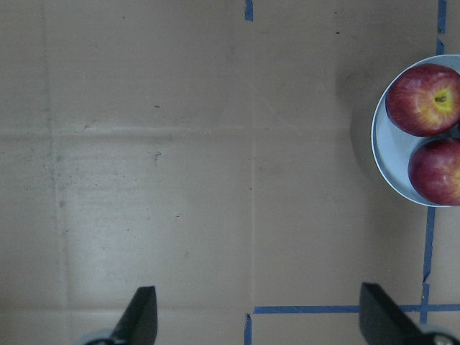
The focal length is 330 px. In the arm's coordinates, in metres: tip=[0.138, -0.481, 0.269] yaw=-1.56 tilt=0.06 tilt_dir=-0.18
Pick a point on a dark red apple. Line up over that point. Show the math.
Dark red apple: pixel (422, 100)
Going straight down, the gripper lands at: (240, 208)
Error right in the image ≈ 0.191 m
Error up in the image ≈ 0.121 m
Image right, in the arm's axes = (cos(yaw), sin(yaw)) = (cos(-1.56), sin(-1.56)) = (0.011, -1.000)
Image up, in the arm's axes = (-sin(yaw), cos(yaw)) = (1.000, 0.011)
Move = error right × image right + error up × image up = 0.191 × (0.011, -1.000) + 0.121 × (1.000, 0.011) = (0.123, -0.190) m
New position = tip + move = (0.138, -0.481) + (0.123, -0.190) = (0.261, -0.671) m
Distance to move = √(0.123² + (-0.190)²) = 0.226 m
Lined up before the move (within 0.02 m)? 0.226 ≥ 0.02, so no
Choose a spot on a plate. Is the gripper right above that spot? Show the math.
Plate: pixel (393, 145)
Going straight down, the gripper lands at: (240, 208)
Error right in the image ≈ 0.191 m
Error up in the image ≈ 0.076 m
Image right, in the arm's axes = (cos(yaw), sin(yaw)) = (cos(-1.56), sin(-1.56)) = (0.011, -1.000)
Image up, in the arm's axes = (-sin(yaw), cos(yaw)) = (1.000, 0.011)
Move = error right × image right + error up × image up = 0.191 × (0.011, -1.000) + 0.076 × (1.000, 0.011) = (0.078, -0.190) m
New position = tip + move = (0.138, -0.481) + (0.078, -0.190) = (0.216, -0.671) m
Distance to move = √(0.078² + (-0.190)²) = 0.205 m
Lined up (within 0.02 m)? 0.205 ≥ 0.02, so no
